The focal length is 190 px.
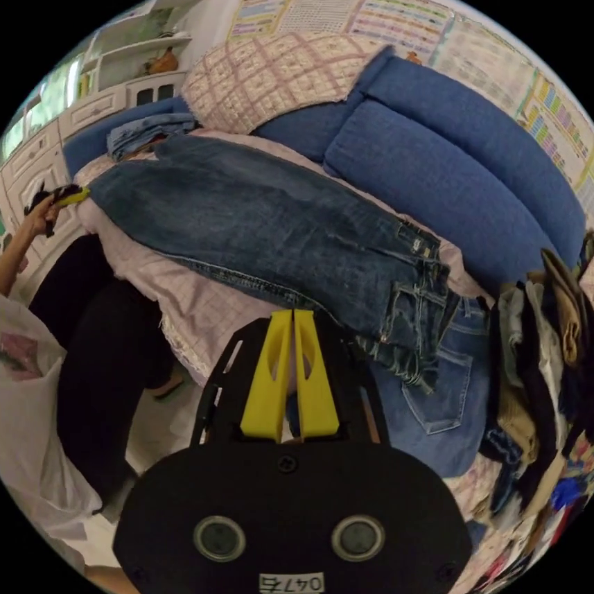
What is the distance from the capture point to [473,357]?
1.161 ft

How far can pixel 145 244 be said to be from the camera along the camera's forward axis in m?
0.410

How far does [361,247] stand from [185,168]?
72.4 cm

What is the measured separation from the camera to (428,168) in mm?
551

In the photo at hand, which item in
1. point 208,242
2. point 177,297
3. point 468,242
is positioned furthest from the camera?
point 468,242

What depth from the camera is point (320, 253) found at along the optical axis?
0.478m

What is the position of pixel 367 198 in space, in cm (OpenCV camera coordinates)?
(29.2, -41.8, 73.3)

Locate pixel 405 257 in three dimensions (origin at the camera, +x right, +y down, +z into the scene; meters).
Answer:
(0.293, -0.113, 0.478)

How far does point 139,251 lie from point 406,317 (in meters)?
0.656

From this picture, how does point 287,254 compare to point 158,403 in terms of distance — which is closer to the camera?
point 287,254

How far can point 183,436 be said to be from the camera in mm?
734

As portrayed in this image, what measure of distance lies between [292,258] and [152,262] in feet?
1.109

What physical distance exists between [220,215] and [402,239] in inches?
22.63

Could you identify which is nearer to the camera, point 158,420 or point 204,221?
point 204,221

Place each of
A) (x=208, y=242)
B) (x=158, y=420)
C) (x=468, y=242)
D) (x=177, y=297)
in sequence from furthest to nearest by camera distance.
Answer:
(x=158, y=420)
(x=468, y=242)
(x=208, y=242)
(x=177, y=297)

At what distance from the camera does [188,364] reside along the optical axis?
0.373m

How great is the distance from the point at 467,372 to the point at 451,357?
0.059 m

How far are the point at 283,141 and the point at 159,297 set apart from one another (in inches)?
36.37

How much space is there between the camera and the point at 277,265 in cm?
43.9

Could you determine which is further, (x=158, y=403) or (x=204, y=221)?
(x=158, y=403)

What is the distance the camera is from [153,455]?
626 mm

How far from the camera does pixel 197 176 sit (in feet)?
1.937

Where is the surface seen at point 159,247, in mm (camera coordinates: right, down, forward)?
(-342, -131, 411)
